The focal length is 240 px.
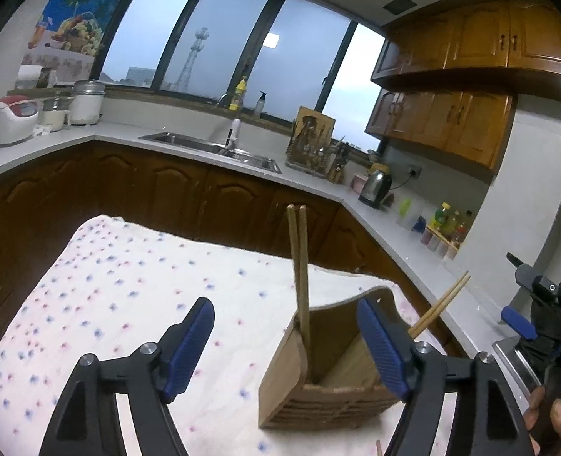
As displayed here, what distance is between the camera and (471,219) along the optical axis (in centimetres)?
101.1

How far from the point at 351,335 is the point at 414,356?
183mm

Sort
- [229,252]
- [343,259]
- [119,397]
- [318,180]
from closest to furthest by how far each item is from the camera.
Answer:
[119,397]
[229,252]
[343,259]
[318,180]

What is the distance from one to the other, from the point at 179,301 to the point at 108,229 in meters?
0.24

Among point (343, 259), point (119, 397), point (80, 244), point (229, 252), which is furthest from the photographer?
point (343, 259)

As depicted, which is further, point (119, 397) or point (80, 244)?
point (80, 244)

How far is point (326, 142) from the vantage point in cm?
161.9

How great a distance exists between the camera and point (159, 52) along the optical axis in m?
1.41

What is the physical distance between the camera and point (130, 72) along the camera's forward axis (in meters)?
1.44

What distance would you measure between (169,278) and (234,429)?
26.4 cm

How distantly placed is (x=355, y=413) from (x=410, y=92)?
1.81 metres

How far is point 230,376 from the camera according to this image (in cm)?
25.9

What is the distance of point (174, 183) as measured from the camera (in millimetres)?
1174

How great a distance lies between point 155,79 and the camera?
149.2cm

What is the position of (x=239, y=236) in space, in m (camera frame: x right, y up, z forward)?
(-0.229, -0.047, 1.327)

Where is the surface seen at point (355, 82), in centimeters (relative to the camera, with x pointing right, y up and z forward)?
(63.8, 125.3, 171.0)

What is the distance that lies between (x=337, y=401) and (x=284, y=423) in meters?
0.08

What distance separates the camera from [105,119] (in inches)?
56.77

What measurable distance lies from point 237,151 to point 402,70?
129.4 cm

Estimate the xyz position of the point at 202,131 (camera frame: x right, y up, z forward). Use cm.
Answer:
(-57.8, 72.9, 162.3)

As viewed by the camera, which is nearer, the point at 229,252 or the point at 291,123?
the point at 229,252

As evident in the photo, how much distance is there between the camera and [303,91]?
172.0cm
